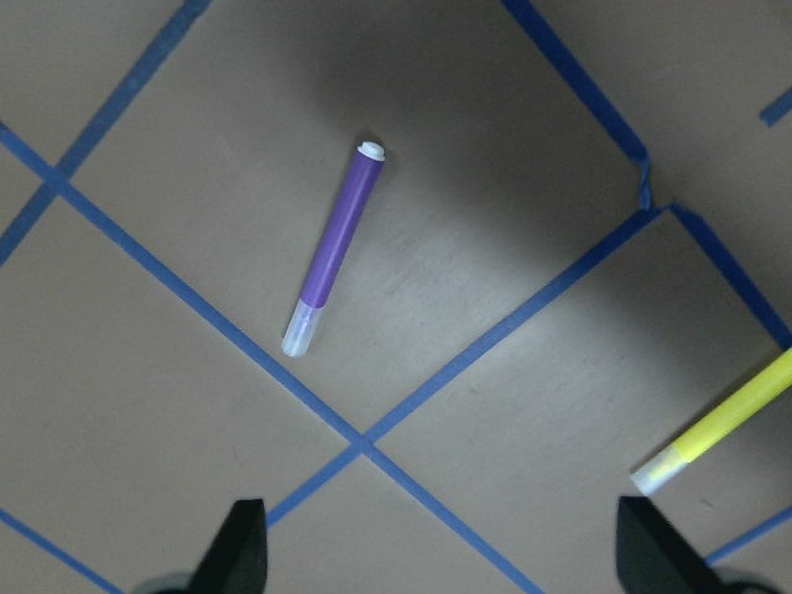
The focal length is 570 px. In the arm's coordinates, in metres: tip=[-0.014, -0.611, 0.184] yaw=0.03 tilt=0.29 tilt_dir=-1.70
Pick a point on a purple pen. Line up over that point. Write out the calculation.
Purple pen: at (369, 155)
Spot straight below the gripper: (435, 276)
Gap right in the image ≈ -0.036 m
Gap up in the image ≈ 0.071 m
Image right, in the arm's axes = (cos(yaw), sin(yaw)) = (cos(0.03), sin(0.03)) = (1.000, 0.030)
Image up, in the arm's axes = (-sin(yaw), cos(yaw)) = (-0.030, 1.000)
Move = gap right × image right + gap up × image up = -0.036 × (1.000, 0.030) + 0.071 × (-0.030, 1.000) = (-0.038, 0.070) m
Target = tip + move = (-0.014, -0.611) + (-0.038, 0.070) = (-0.052, -0.541) m
Length of the move = √((-0.038)² + 0.070²) = 0.080 m
Lined up before moving (within 0.02 m)? 0.080 ≥ 0.02, so no
